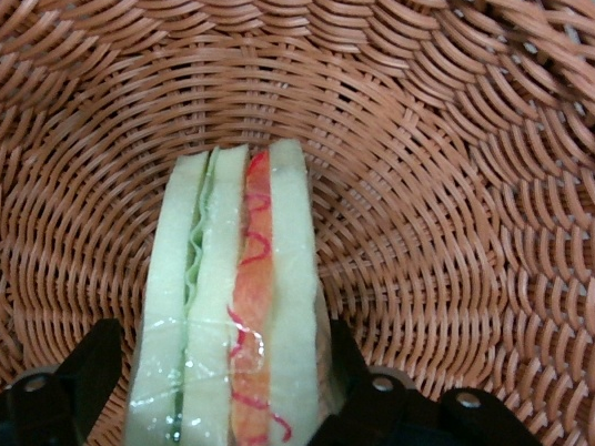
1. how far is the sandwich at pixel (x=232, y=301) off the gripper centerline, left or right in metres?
0.005 metres to the right
